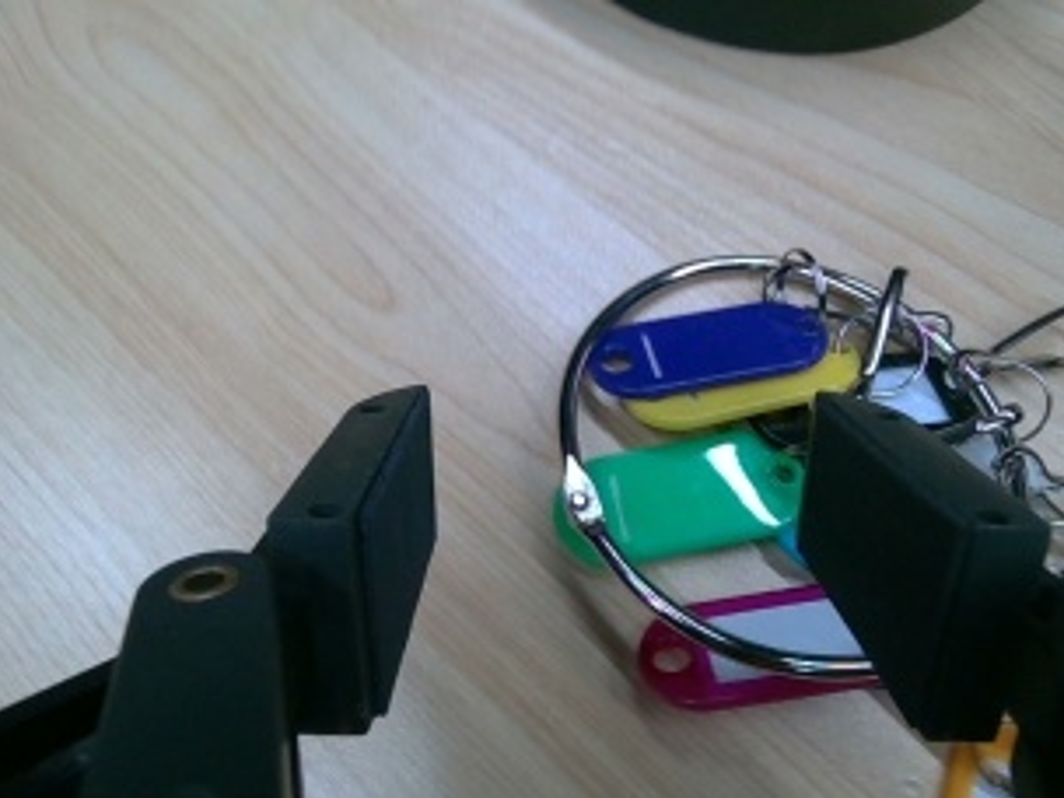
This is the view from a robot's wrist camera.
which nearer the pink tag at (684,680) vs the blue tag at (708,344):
pink tag
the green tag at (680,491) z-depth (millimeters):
142
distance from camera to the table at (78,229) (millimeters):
163
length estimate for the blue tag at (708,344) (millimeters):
47
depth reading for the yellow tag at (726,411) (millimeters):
142
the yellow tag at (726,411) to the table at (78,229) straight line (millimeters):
142
